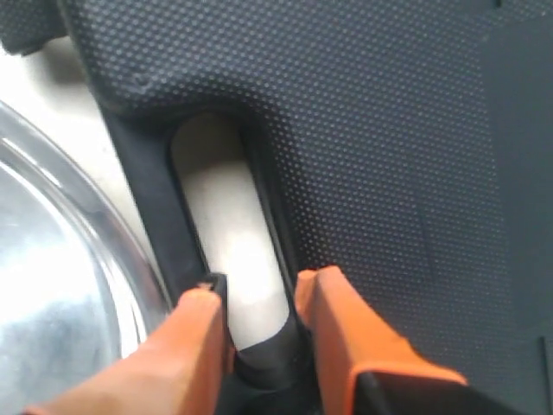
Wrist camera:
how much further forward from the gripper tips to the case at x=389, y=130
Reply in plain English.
0.023 m forward.
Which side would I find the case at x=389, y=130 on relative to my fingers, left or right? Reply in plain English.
Easy: right.
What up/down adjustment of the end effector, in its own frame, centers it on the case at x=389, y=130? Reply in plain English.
Jog 0.044 m up.
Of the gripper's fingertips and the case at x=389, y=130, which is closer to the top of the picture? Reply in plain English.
The case at x=389, y=130 is nearer the top of the picture than the gripper's fingertips.
